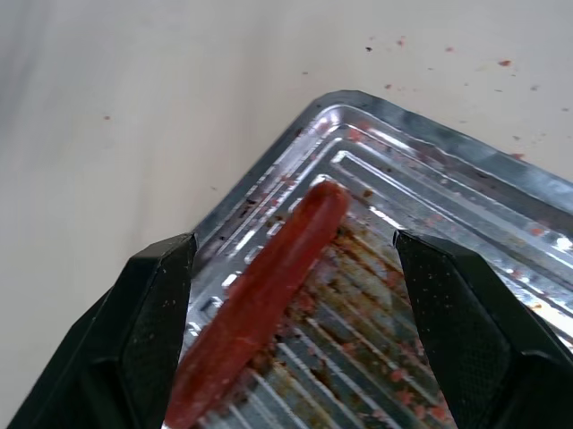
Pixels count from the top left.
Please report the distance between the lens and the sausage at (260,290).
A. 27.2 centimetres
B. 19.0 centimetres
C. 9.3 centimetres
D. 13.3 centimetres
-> D
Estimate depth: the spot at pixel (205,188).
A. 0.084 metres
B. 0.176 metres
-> B
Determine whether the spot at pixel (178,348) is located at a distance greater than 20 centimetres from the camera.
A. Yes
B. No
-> B
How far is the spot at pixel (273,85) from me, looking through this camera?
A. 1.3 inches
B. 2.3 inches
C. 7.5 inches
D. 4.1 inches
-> C
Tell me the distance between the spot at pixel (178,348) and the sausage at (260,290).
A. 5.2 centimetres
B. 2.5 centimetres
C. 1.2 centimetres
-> A
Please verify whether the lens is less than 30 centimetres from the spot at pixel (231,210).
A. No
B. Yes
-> B
